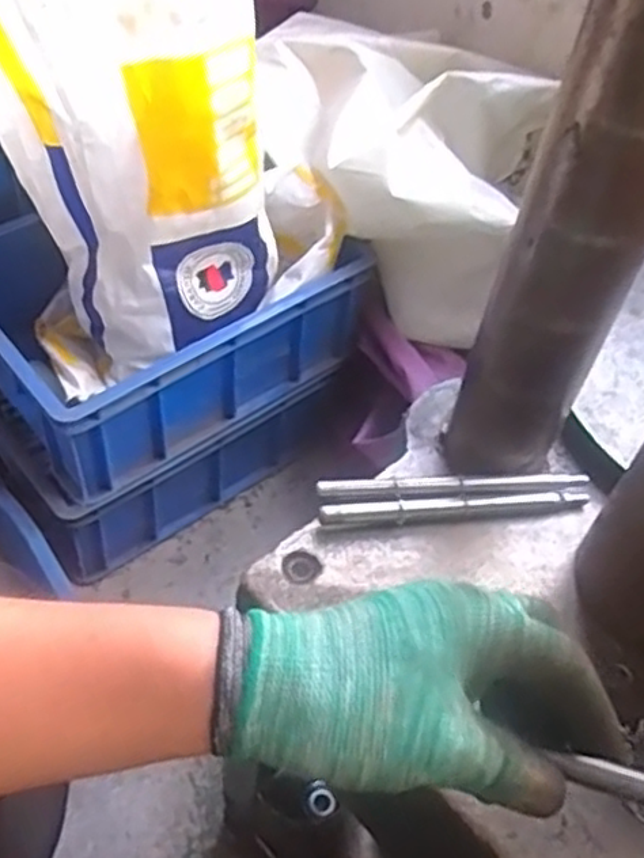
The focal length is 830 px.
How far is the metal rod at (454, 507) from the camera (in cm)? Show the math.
Edges: (318, 519), (590, 498)
Actual size ≈ 16.2 cm
Size in the image = sqrt((590 - 318)^2 + (519 - 498)^2) = 273 px
Distance from the camera = focal length * actual size / size in the image = 830 * 16.2 / 273 = 49.3 cm
